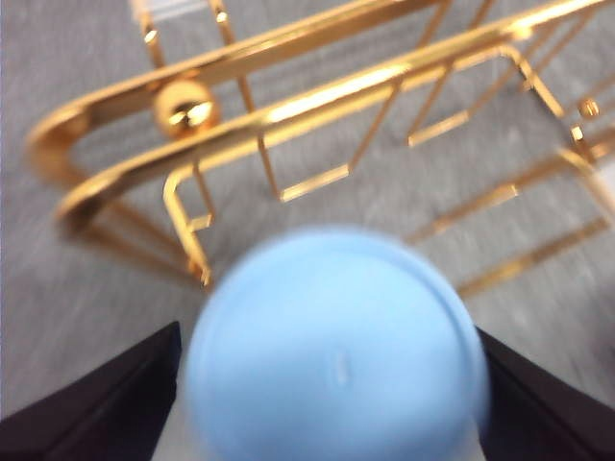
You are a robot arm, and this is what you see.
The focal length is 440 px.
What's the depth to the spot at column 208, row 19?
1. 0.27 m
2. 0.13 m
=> 1
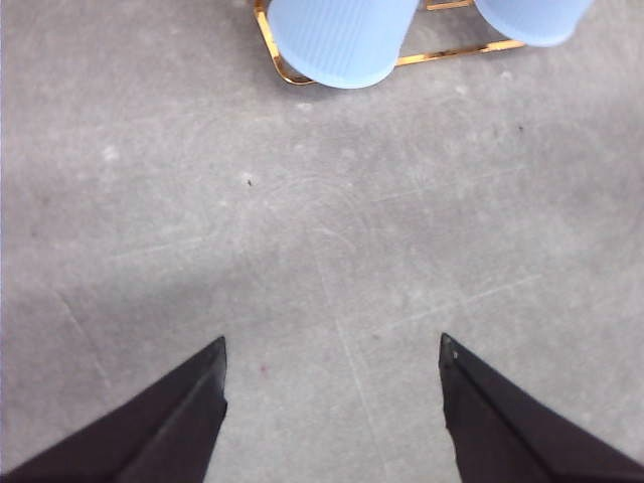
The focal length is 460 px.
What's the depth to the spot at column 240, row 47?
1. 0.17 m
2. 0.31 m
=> 2
